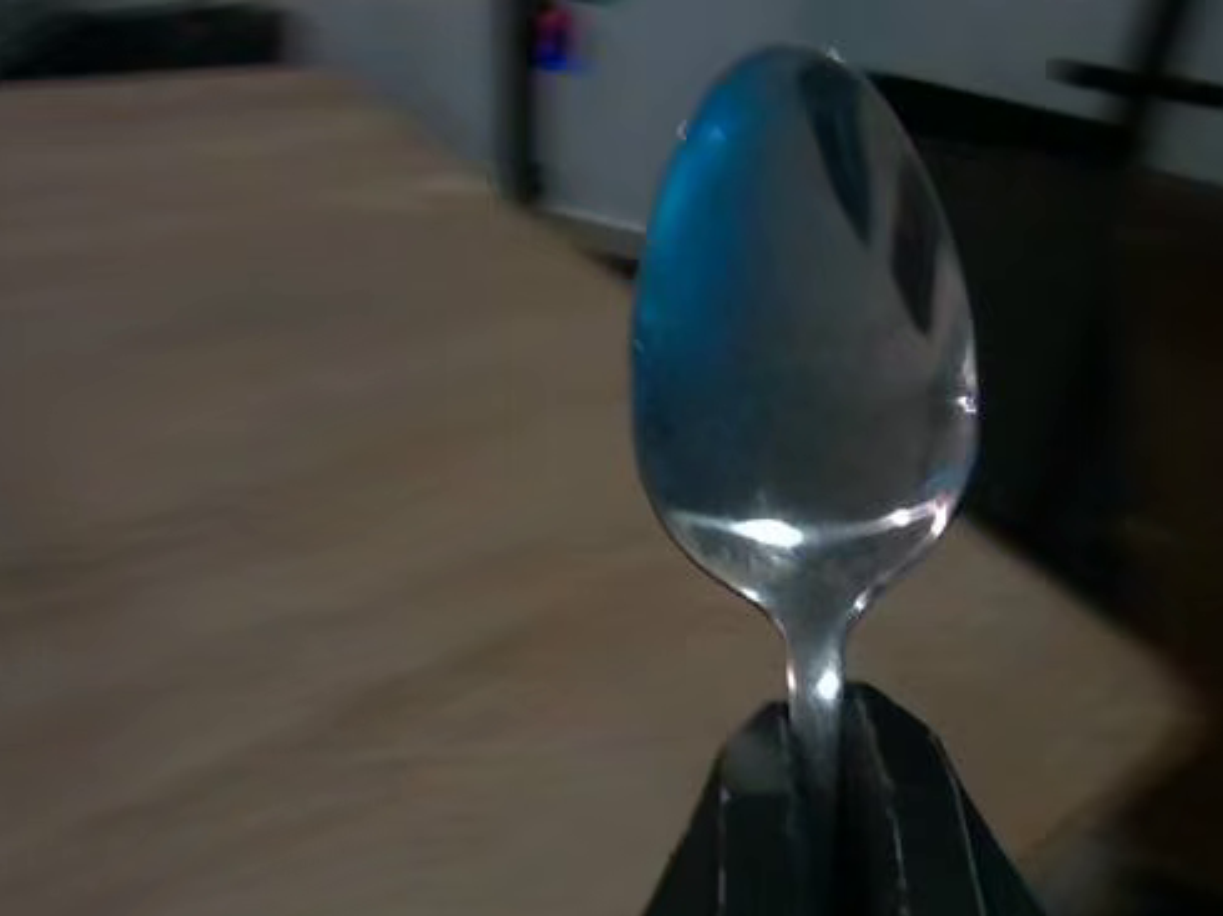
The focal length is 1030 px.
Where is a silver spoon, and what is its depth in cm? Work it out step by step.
Location: (802, 325)
Edges: (635, 421), (974, 421)
Span in pixels = 974 - 635 = 339 px
Physical span ≈ 4.0 cm
Depth = focal length * physical span / span in pixels = 1030 * 4.0 / 339 = 12.2 cm
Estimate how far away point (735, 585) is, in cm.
12.0
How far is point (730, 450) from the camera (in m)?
0.12
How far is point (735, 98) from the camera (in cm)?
12.4
